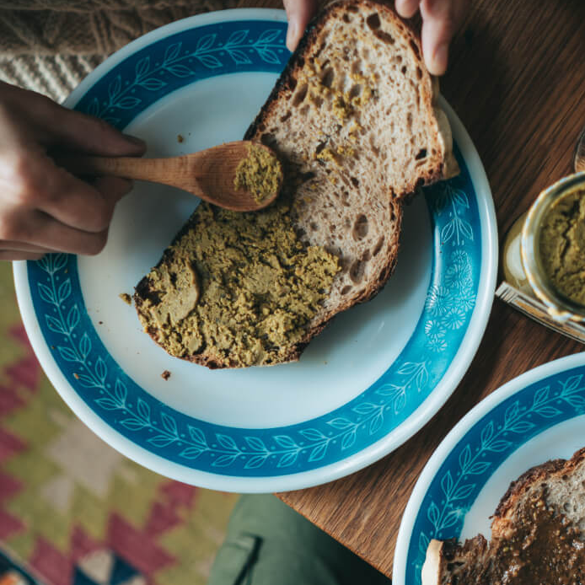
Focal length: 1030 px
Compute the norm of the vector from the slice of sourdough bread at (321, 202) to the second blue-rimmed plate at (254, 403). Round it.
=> roughly 11 cm
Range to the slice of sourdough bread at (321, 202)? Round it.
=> roughly 53 cm
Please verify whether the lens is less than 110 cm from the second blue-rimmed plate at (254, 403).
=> yes
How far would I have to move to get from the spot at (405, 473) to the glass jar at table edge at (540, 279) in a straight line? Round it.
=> roughly 12 cm
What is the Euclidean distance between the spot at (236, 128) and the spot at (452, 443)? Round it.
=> roughly 20 cm
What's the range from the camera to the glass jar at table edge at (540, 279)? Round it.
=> roughly 46 cm
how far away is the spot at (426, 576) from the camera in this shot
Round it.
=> roughly 50 cm
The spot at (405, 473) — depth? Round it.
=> roughly 52 cm
